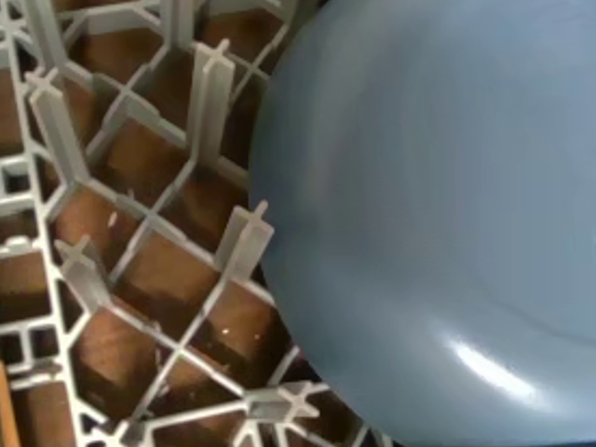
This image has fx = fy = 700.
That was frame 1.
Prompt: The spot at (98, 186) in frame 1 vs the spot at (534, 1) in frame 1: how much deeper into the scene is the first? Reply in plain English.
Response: Subtracting the depth of the spot at (534, 1) in frame 1 from that of the spot at (98, 186) in frame 1 gives 0.046 meters.

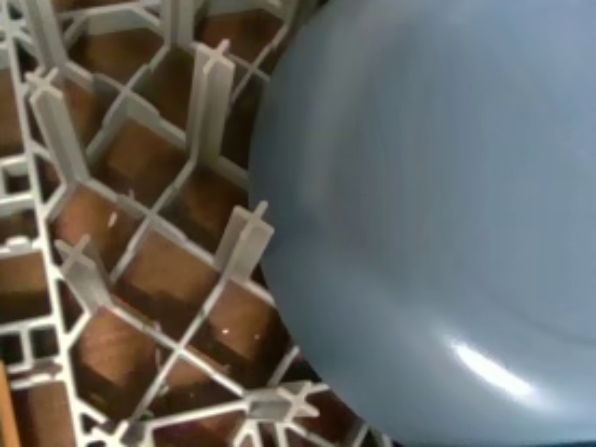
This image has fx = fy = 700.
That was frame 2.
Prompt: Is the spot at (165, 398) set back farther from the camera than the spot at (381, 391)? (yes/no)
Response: yes

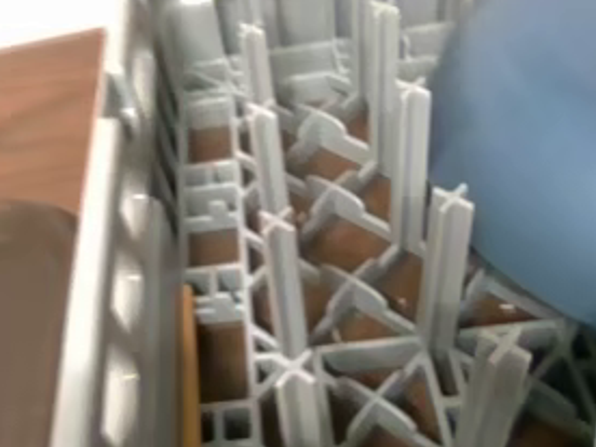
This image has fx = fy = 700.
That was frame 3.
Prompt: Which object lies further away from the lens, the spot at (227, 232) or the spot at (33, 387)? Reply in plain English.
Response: Between the spot at (227, 232) and the spot at (33, 387), the more distant from the lens is the spot at (227, 232).

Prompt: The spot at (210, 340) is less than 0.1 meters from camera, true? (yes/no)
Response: no

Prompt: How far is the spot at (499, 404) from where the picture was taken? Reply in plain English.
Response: From where the picture was taken, the spot at (499, 404) is about 0.191 meters away.

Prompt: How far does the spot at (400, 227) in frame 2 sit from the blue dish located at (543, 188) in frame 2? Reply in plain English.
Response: The distance separating the blue dish located at (543, 188) in frame 2 and the spot at (400, 227) in frame 2 is roughly 0.043 meters.

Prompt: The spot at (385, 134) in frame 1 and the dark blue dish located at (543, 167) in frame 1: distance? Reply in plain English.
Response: The actual distance between the spot at (385, 134) in frame 1 and the dark blue dish located at (543, 167) in frame 1 is close to 0.046 meters.

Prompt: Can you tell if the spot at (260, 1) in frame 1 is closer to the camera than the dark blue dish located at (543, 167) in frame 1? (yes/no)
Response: no

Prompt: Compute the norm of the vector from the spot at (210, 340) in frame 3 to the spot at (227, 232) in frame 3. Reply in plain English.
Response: The Euclidean distance from the spot at (210, 340) in frame 3 to the spot at (227, 232) in frame 3 measures 0.059 meters.

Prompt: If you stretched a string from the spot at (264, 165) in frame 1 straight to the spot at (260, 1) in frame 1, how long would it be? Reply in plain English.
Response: Measured point to point, the spot at (264, 165) in frame 1 and the spot at (260, 1) in frame 1 are 0.108 meters apart.

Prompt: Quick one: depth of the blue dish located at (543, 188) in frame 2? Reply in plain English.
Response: The camera is separated from the blue dish located at (543, 188) in frame 2 by 0.213 meters.

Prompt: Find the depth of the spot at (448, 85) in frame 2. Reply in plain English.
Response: Measured from the camera, the spot at (448, 85) in frame 2 is 0.217 meters away.

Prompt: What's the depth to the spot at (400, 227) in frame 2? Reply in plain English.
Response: The spot at (400, 227) in frame 2 has a depth from the camera of 0.208 meters.

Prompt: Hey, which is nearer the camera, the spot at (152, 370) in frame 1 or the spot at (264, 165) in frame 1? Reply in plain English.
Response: For the spot at (152, 370) in frame 1 versus the spot at (264, 165) in frame 1, closer to the camera is the spot at (264, 165) in frame 1.

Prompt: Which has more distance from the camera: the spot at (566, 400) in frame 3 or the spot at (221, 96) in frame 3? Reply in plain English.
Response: Of the pair the spot at (221, 96) in frame 3 and the spot at (566, 400) in frame 3, the one farther out is the spot at (221, 96) in frame 3.

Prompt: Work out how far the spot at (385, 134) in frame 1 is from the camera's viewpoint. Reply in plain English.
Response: Along the camera's viewing axis, the spot at (385, 134) in frame 1 is 0.214 meters out.

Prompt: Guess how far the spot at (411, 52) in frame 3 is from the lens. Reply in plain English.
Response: Looking through the camera, the spot at (411, 52) in frame 3 is about 0.414 meters away.

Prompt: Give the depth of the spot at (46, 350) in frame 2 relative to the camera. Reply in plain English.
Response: The camera depth at the spot at (46, 350) in frame 2 is 0.261 meters.

